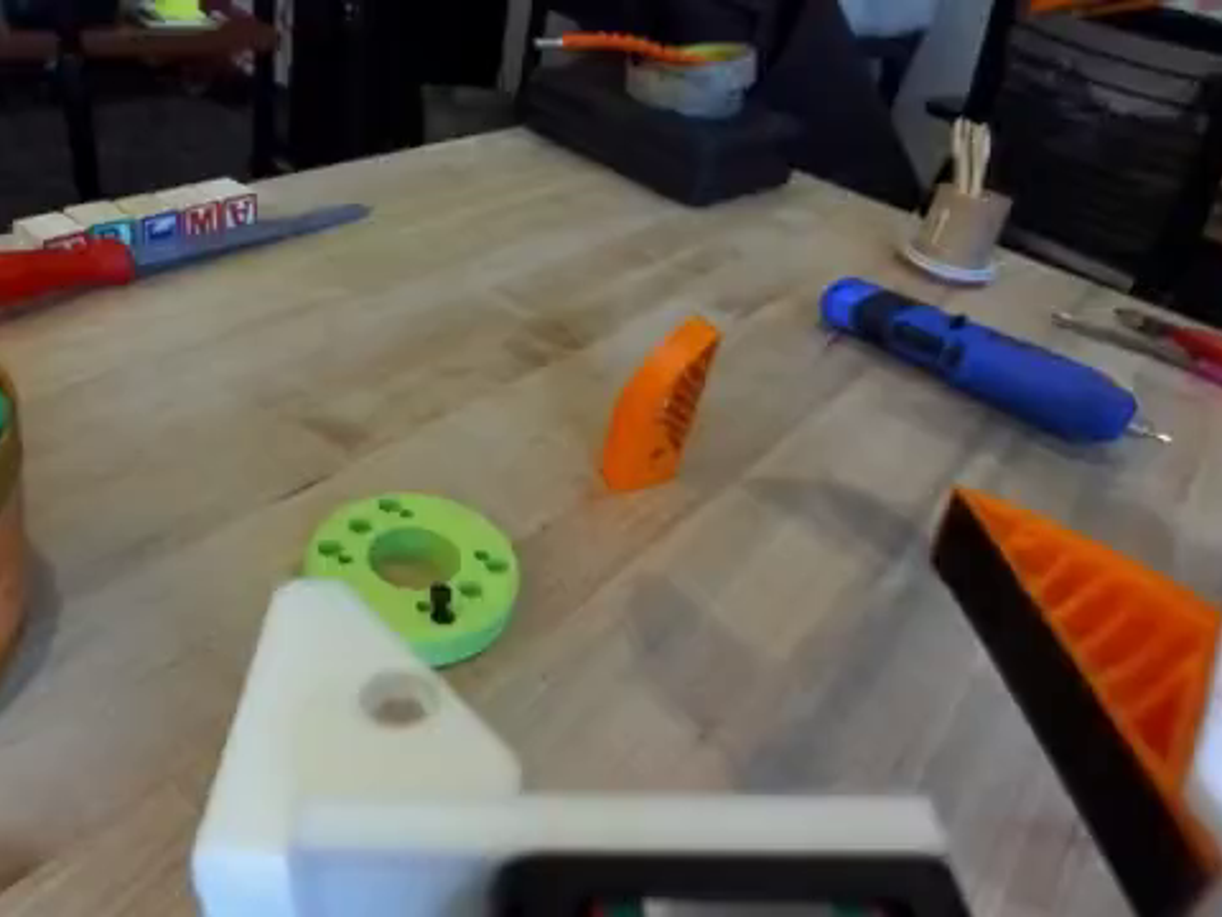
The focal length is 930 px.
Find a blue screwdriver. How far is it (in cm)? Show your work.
Location: (1034, 383)
Opposite edges: (982, 399), (1009, 338)
Apparent span = sqrt((1009 - 982)^2 + (399 - 338)^2) = 67 px
Physical span: about 4.1 cm
Depth = focal length * physical span / apparent span = 930 * 4.1 / 67 = 56.9 cm
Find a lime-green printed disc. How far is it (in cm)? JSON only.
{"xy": [400, 543], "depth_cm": 39.8}
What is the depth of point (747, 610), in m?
0.417
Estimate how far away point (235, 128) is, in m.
3.269
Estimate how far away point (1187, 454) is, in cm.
60.5
